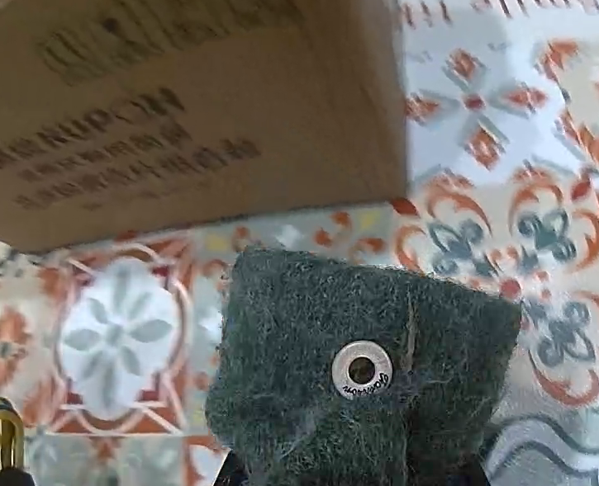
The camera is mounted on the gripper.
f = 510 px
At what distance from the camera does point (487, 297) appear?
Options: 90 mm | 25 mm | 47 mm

90 mm

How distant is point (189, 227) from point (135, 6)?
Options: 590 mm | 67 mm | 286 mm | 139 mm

139 mm

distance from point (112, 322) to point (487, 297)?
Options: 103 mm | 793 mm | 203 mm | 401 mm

203 mm

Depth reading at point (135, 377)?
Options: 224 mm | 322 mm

224 mm

